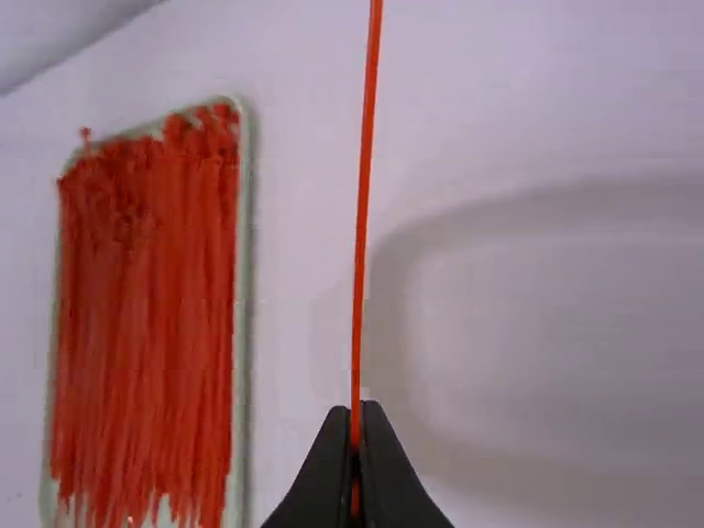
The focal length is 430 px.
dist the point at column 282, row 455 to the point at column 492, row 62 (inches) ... 11
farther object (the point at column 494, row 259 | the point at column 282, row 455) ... point at column 282, row 455
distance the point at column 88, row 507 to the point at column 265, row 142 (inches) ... 14
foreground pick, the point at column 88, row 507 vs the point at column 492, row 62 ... point at column 492, row 62
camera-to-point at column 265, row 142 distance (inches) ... 13
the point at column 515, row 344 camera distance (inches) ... 8
